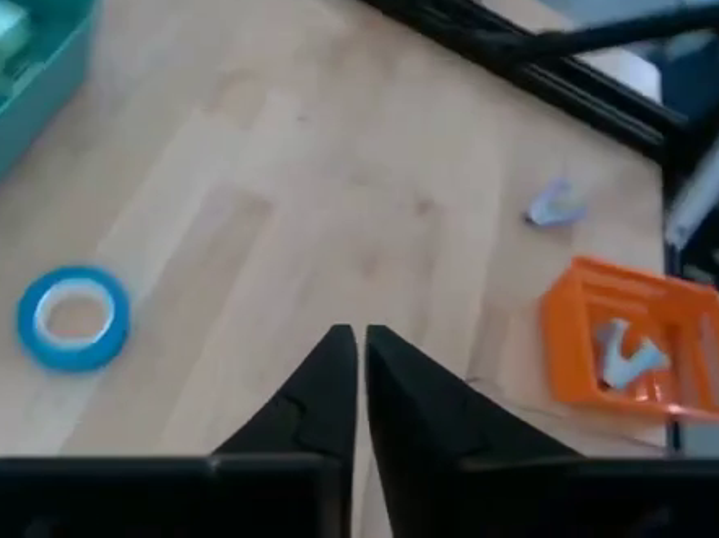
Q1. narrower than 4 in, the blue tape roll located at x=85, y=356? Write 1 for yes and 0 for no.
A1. 1

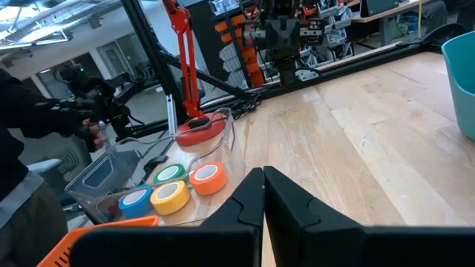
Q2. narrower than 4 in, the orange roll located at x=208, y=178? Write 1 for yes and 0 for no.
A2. 1

